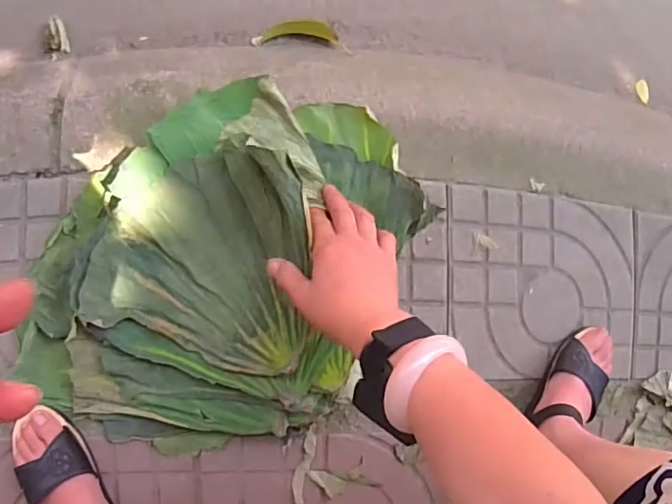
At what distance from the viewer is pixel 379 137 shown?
582mm

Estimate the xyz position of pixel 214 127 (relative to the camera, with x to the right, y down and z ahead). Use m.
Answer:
(-0.120, -0.130, 0.578)

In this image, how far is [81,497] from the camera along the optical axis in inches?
20.45

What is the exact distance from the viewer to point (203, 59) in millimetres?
703

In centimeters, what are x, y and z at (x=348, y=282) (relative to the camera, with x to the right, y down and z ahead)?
(1.0, 2.5, 47.4)

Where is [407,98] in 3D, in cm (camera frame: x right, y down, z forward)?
(8.9, -19.5, 71.2)

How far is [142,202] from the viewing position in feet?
1.821

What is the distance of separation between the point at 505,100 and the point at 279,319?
43.7 centimetres

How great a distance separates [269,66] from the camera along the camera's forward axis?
70.9cm

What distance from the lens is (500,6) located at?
0.841m

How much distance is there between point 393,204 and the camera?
1.887ft

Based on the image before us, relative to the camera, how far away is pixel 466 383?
398mm

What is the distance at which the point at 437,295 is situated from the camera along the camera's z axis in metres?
0.689
